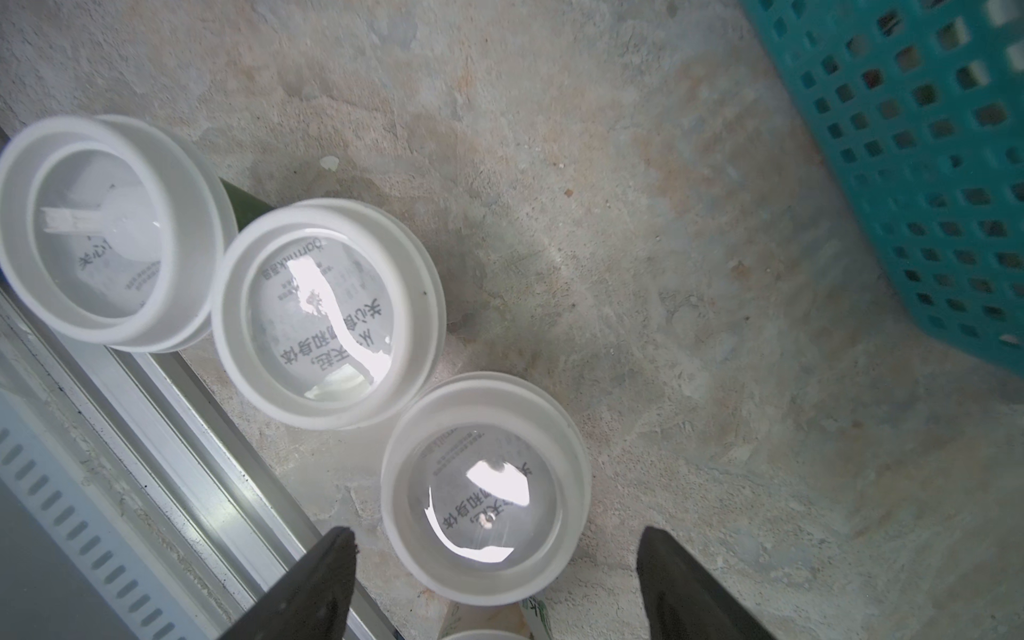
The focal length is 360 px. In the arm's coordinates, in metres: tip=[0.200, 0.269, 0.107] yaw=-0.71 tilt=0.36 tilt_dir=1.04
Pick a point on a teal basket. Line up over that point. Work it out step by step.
Teal basket: at (901, 74)
Spot straight below the gripper: (504, 489)
Error right in the image ≈ 0.117 m
Error up in the image ≈ 0.123 m
Image right, in the arm's axes = (cos(yaw), sin(yaw)) = (cos(-0.71), sin(-0.71)) = (0.758, -0.652)
Image up, in the arm's axes = (-sin(yaw), cos(yaw)) = (0.652, 0.758)
Move = error right · image right + error up · image up = 0.117 · (0.758, -0.652) + 0.123 · (0.652, 0.758) = (0.169, 0.017) m
New position = tip + move = (0.200, 0.269) + (0.169, 0.017) = (0.369, 0.286) m
Distance to move = √(0.169² + 0.017²) = 0.170 m
Already lined up (within 0.02 m)? 0.170 ≥ 0.02, so no
